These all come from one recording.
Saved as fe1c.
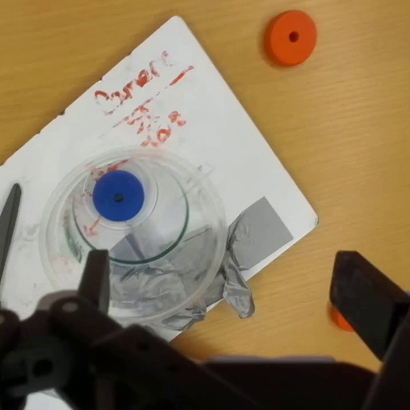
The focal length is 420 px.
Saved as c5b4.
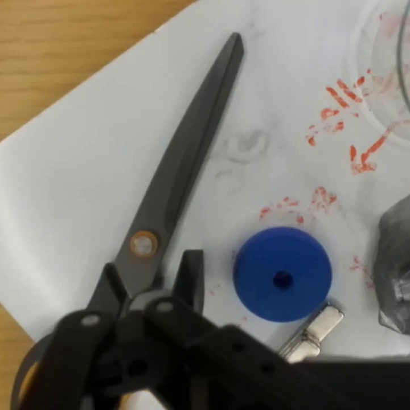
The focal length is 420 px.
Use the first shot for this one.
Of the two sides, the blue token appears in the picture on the left.
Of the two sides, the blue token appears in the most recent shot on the right.
